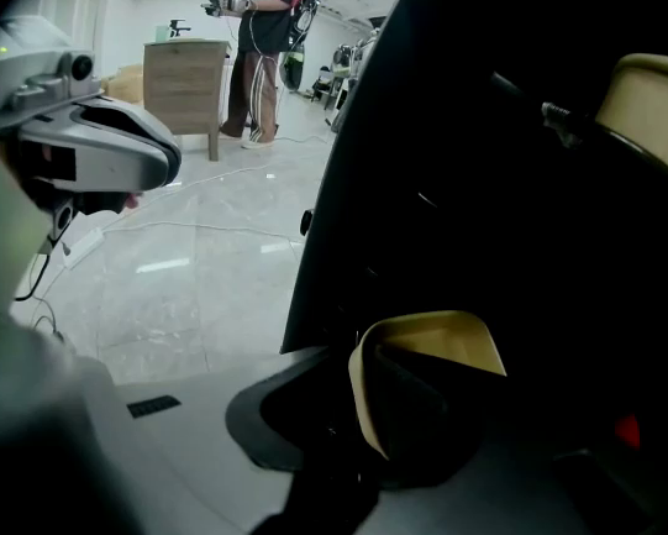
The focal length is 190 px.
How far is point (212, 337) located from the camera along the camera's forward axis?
54.7 centimetres

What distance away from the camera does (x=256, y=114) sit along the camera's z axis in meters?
1.114

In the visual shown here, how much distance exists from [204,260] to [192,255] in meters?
0.062

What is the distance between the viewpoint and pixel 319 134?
76.99 inches

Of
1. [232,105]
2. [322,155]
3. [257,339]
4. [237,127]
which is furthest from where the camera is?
[322,155]

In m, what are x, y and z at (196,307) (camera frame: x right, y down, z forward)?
(-0.479, 0.138, 0.583)

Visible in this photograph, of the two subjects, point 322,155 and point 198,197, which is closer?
point 198,197

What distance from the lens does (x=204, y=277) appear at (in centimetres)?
65.1

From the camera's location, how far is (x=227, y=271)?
69.7 centimetres

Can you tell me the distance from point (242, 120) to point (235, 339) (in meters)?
1.533

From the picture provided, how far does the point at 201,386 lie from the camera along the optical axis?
1.493 ft

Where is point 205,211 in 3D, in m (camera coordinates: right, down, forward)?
(-0.639, -0.266, 0.824)

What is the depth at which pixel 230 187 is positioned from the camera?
0.976 meters

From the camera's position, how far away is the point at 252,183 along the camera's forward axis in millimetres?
1055

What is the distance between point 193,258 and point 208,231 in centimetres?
15.6

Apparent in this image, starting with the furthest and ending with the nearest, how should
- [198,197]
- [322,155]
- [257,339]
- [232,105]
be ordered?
[322,155], [232,105], [198,197], [257,339]

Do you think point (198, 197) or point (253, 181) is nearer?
point (198, 197)

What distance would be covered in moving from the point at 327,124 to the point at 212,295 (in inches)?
111.08

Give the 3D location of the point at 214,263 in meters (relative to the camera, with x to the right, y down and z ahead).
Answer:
(-0.479, -0.012, 0.695)

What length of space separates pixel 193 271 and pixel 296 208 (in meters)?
0.621

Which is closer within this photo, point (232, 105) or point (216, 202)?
point (216, 202)

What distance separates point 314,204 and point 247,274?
0.605 m

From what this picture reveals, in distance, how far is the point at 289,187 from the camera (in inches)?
44.82
